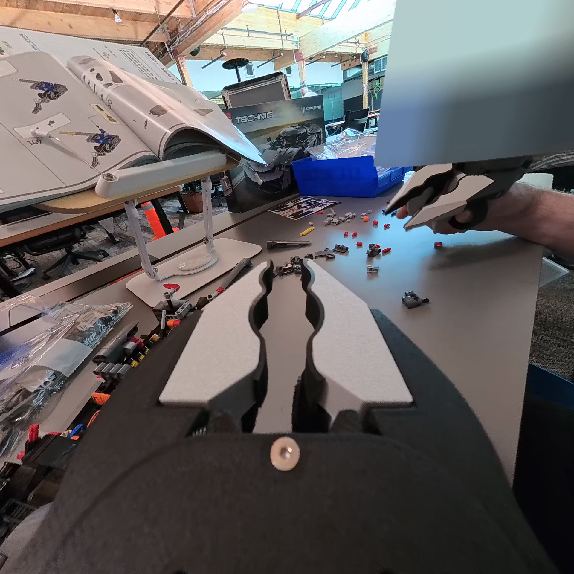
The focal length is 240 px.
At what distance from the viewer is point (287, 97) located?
94.7cm

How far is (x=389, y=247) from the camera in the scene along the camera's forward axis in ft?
1.29

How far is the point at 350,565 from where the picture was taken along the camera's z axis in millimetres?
37

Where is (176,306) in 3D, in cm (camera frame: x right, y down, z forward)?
(-13.7, 2.5, 29.8)

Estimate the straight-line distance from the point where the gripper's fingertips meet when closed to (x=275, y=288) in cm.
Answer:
20.1

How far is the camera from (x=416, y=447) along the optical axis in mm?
54

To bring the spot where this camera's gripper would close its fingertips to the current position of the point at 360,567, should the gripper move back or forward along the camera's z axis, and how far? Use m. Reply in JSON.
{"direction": "back", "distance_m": 0.115}

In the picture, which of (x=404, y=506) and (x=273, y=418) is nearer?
(x=404, y=506)

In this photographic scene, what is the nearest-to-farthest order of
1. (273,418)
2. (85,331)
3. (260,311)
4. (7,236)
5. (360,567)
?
1. (360,567)
2. (260,311)
3. (273,418)
4. (85,331)
5. (7,236)

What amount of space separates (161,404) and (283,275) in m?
0.32

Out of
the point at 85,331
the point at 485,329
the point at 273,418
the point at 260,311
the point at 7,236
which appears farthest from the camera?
the point at 7,236

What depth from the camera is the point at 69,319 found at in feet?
1.08

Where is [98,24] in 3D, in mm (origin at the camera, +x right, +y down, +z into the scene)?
(-3649, -5076, 4654)

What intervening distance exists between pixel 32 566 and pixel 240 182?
76.4 cm

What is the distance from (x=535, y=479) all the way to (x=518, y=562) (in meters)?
0.23

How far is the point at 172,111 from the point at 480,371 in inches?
18.42

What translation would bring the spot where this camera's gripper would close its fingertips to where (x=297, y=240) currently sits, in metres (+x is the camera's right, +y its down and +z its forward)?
(0.021, -0.079, 0.336)

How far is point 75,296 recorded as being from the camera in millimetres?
448

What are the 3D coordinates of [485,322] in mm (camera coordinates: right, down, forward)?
(193, 35, 234)

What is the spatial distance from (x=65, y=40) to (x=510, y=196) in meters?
0.69

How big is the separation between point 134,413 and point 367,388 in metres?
0.06

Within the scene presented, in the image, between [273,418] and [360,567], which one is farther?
[273,418]

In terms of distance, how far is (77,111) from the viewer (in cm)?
29.9

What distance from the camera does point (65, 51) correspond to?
366 millimetres

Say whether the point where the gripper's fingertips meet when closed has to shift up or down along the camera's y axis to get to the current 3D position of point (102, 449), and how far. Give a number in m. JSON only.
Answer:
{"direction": "down", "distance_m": 0.052}

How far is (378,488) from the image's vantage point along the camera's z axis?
0.04 metres

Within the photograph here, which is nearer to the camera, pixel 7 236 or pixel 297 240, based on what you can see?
pixel 297 240
